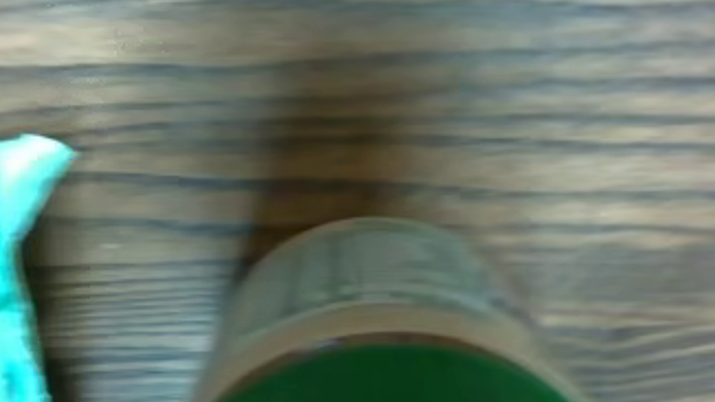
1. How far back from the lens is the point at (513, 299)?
15.0 cm from the camera.
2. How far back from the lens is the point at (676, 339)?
15.4 cm from the camera.
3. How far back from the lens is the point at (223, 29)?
13.6 cm from the camera.
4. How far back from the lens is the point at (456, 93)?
14.0 cm from the camera.
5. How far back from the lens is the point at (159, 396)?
15.5 cm from the camera.
